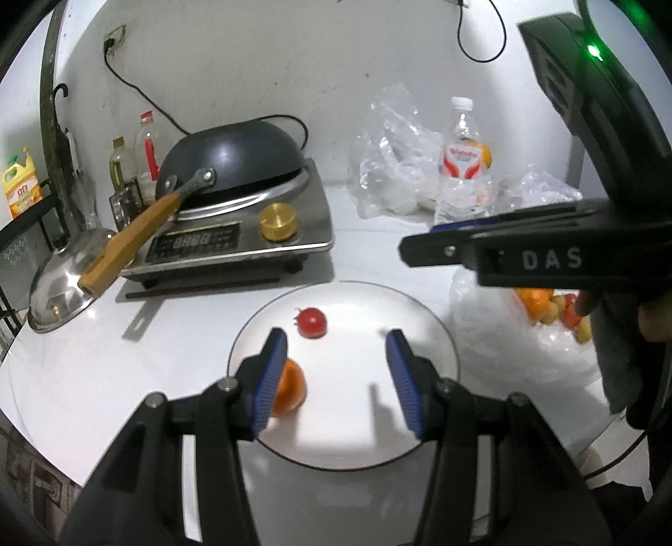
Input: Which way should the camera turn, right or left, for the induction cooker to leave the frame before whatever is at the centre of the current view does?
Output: Right
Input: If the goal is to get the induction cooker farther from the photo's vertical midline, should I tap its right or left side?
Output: Right
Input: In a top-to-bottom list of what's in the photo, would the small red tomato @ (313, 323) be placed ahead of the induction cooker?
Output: No
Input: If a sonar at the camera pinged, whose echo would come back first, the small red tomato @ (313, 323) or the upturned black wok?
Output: The small red tomato
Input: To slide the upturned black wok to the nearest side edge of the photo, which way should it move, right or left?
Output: Left
